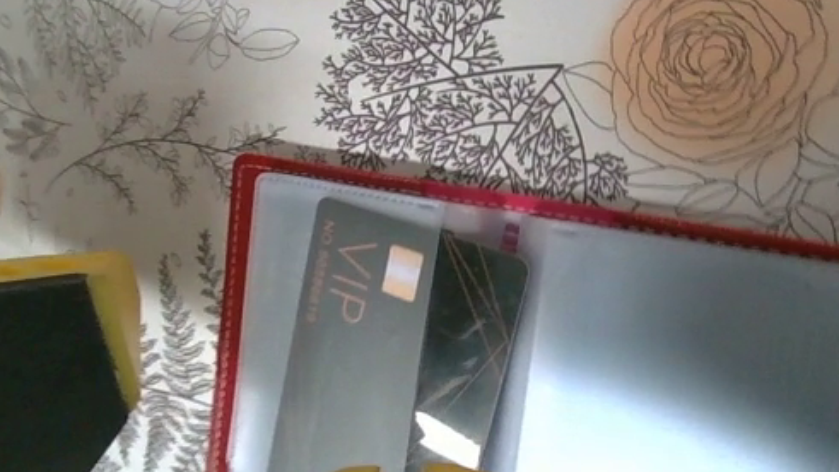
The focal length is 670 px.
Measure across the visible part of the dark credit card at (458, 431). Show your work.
Real size ≈ 1.8 cm
Edge pixels: (412, 421), (486, 437)
Apparent size = √((486 − 412)² + (437 − 421)²) = 76 px
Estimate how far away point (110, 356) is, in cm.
14.4
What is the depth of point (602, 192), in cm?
13.4
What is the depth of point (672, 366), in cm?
12.7
